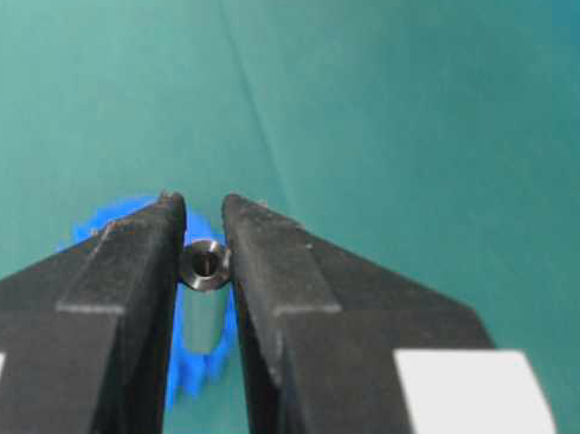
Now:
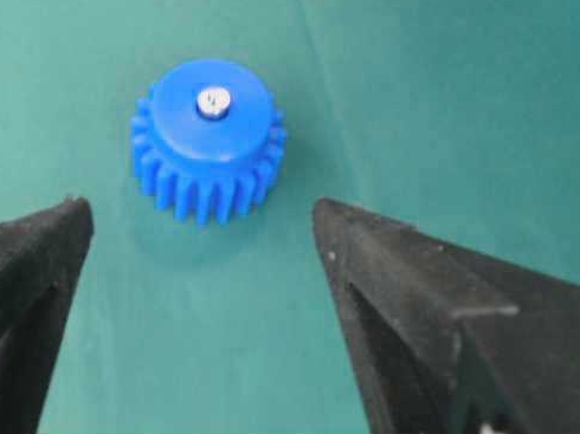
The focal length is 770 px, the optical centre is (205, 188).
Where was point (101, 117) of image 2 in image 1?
[15, 265]
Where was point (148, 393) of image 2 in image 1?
out of view
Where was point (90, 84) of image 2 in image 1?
[2, 222]
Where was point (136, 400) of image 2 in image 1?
out of view
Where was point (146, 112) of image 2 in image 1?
hidden
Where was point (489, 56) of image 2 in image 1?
[479, 164]
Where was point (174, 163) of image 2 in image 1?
hidden
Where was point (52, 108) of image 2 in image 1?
out of view
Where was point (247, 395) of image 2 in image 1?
out of view
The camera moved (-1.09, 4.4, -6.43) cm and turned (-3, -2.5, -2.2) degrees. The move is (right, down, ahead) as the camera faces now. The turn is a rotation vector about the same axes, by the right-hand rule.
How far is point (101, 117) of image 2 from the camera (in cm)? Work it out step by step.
In image 1: (15, 265)
Lens distortion: small
Without the rotation = (15, 265) rotated by (3, 2.5, 2.2) degrees = (49, 217)
Shift in y = 217 - 117 = 100 px
Pixels from centre = 217 - 188 = 29 px
Depth = (focal length * move down - pixels from centre * move ahead) / shift = (770 * 4.4 - 29 * (-6.43)) / 100 = (3388 - (-186.47)) / 100 = 3574.47 / 100 = 35.7 cm
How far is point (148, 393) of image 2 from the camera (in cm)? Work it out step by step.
In image 1: out of view, so can't triangulate
Depth: about 29.8 cm
